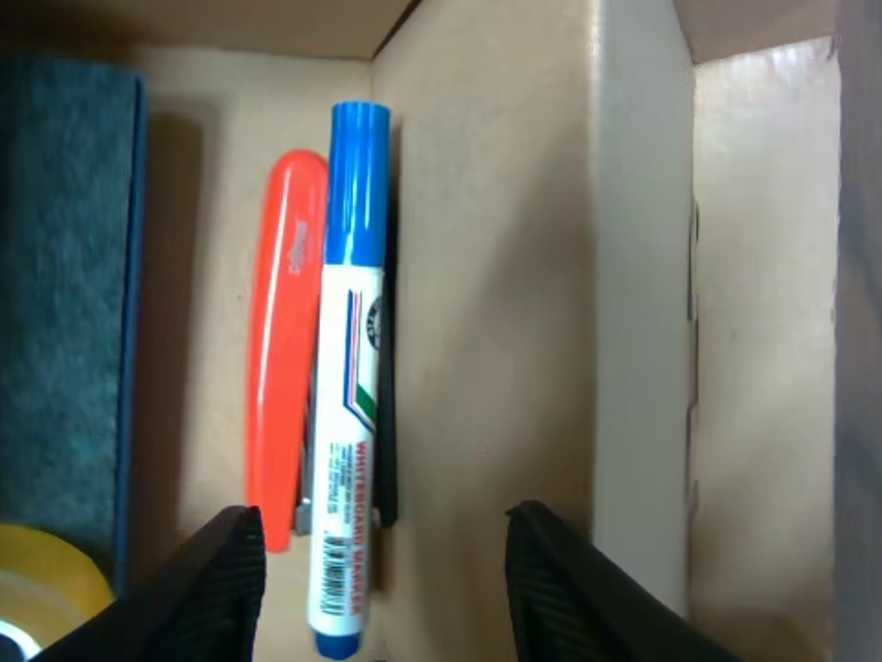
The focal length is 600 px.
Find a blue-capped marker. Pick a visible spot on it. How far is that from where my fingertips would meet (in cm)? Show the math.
Where the fingertips would meet: pixel (379, 547), depth ≈ 9.5 cm
Blue-capped marker: pixel (359, 153), depth ≈ 14.2 cm
Forward = object depth - fingertip depth = 14.2 - 9.5 = 4.7 cm
Right of the fingertips ≈ -0.5 cm
Down from the fingertips ≈ -7.6 cm
Straight-line distance = √(forward² + right² + down²) = √(4.7² + (-0.5)² + (-7.6)²) = 8.9 cm
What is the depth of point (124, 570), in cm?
14.1
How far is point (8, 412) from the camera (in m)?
0.128
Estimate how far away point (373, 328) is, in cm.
14.8
